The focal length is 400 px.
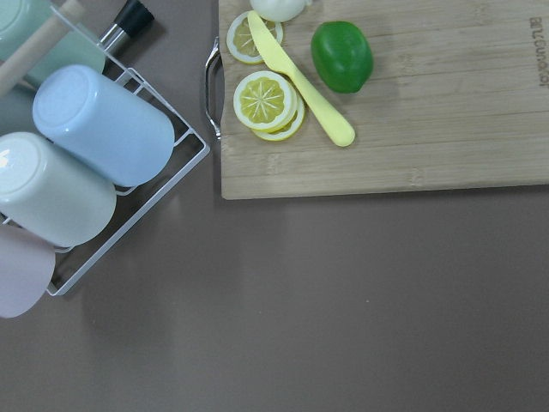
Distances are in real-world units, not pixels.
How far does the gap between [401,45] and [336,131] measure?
10.8 centimetres

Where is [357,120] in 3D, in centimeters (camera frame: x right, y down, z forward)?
(7.9, -8.4, 38.3)

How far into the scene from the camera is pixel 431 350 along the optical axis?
14.07 inches

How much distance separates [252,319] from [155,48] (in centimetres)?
31.4

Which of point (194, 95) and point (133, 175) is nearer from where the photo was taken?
point (133, 175)

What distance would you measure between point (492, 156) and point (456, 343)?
17.0 cm

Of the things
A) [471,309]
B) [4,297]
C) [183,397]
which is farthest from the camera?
[183,397]

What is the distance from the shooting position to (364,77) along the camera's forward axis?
357 millimetres

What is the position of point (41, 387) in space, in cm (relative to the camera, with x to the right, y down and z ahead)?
(-24.3, 18.6, 41.3)

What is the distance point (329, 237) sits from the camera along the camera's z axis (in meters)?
0.39

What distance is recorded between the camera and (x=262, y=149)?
1.293 feet

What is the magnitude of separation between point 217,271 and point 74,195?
0.15m

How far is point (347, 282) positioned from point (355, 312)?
0.03m

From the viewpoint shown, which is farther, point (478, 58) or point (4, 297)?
point (478, 58)

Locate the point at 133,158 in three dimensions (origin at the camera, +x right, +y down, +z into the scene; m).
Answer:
(-0.111, -0.039, 0.312)

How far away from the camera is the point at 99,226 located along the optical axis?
13.09 inches

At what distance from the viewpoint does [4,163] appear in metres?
0.28

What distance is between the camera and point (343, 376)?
1.202ft

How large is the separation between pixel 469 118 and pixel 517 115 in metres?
0.04

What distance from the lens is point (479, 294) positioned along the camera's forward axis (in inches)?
14.07

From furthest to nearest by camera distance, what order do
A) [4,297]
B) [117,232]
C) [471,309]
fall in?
[117,232], [471,309], [4,297]

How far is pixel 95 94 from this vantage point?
0.893 feet
